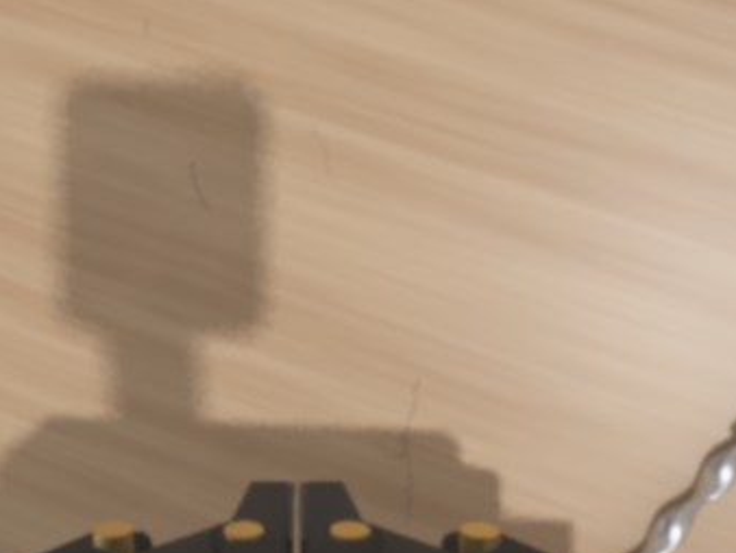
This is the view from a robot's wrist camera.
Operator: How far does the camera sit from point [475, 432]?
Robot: 15.9 centimetres
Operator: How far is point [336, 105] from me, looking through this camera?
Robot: 16.0 centimetres
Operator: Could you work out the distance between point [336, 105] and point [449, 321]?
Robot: 4.0 centimetres
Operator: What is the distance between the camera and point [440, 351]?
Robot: 16.0 centimetres
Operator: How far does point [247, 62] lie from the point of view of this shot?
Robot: 16.2 centimetres
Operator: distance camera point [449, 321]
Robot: 15.9 centimetres
